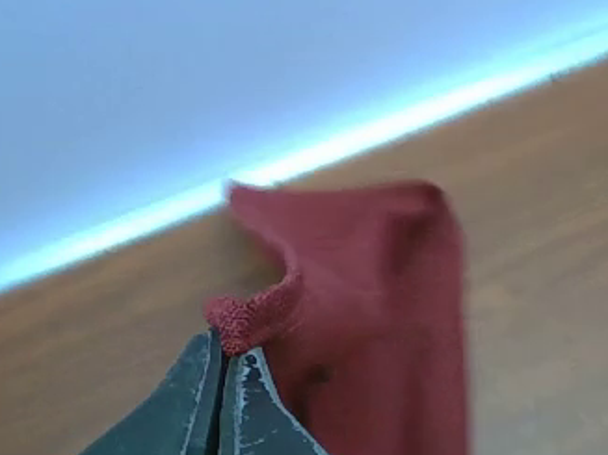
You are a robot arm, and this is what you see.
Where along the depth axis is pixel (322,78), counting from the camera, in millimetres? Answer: About 564mm
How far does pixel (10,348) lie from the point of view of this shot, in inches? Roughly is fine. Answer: About 22in
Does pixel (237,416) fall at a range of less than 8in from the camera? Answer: Yes
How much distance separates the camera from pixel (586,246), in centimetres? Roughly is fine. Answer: About 57cm
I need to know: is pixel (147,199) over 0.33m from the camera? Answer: Yes
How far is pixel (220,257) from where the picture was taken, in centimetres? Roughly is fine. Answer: About 59cm
